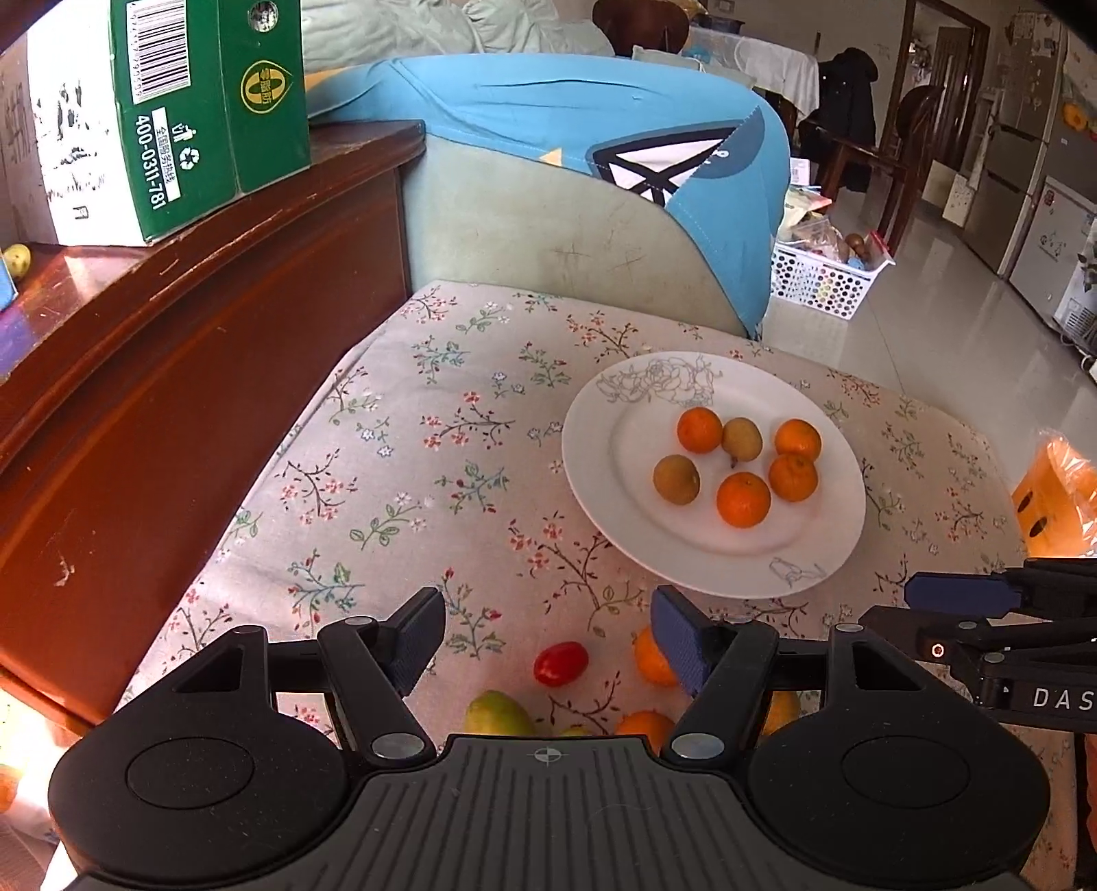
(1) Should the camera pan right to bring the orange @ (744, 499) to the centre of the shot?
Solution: yes
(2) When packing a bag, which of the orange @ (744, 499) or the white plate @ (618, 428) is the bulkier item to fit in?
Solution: the white plate
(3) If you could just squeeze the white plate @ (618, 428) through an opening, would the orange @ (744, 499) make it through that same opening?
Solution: yes
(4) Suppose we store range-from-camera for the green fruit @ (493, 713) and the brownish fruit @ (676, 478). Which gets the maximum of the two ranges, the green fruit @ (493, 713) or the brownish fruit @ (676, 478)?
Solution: the brownish fruit
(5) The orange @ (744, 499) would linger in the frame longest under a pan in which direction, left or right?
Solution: right
